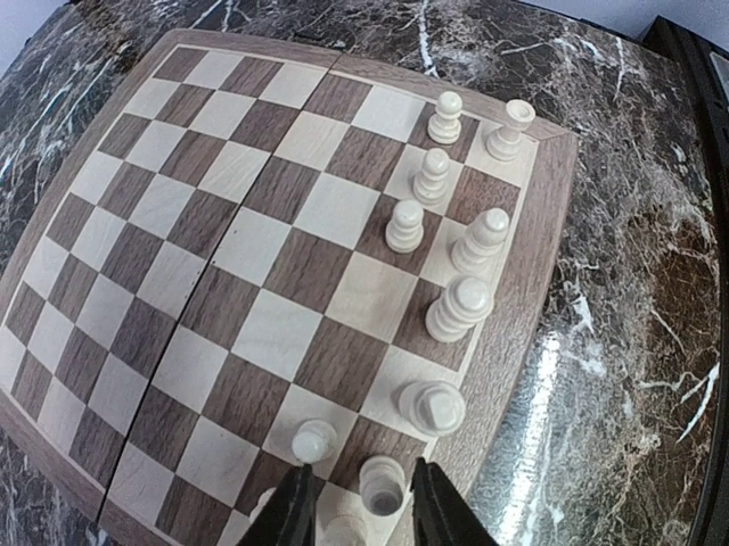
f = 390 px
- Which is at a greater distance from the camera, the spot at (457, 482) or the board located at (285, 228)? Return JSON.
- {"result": "board located at (285, 228)"}
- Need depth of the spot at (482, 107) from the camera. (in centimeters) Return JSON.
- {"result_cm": 18.7}
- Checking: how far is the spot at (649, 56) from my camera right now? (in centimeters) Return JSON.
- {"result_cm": 23.2}
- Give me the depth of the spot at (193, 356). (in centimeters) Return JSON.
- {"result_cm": 15.7}
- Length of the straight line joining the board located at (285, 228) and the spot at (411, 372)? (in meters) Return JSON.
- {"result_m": 0.083}
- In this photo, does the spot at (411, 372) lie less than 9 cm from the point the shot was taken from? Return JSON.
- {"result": false}
